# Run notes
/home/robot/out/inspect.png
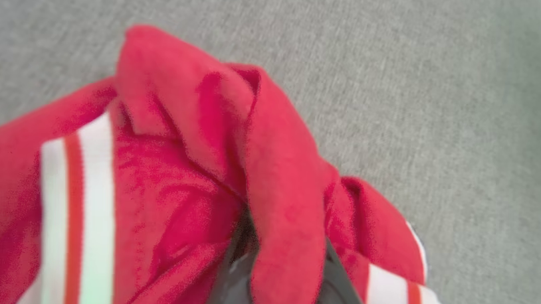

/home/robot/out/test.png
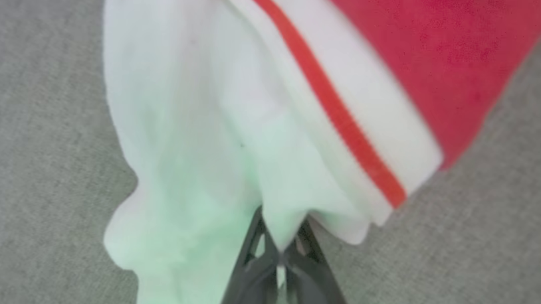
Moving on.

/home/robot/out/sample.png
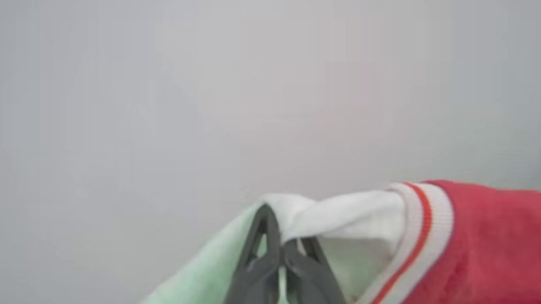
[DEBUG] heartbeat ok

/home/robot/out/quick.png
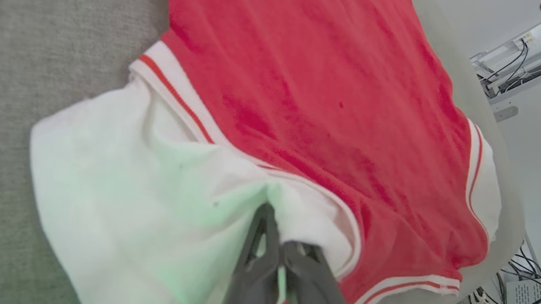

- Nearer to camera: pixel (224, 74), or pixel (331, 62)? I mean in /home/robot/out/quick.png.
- pixel (224, 74)
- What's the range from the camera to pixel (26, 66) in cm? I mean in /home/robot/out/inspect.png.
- 10.3 centimetres
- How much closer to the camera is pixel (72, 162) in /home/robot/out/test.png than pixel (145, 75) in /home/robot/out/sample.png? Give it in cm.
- 12.4 centimetres
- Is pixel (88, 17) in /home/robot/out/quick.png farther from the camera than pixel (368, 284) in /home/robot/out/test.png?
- yes
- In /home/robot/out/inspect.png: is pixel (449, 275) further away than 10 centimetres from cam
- yes
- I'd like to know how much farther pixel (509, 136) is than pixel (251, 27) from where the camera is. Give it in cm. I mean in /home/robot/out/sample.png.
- 14.8 centimetres
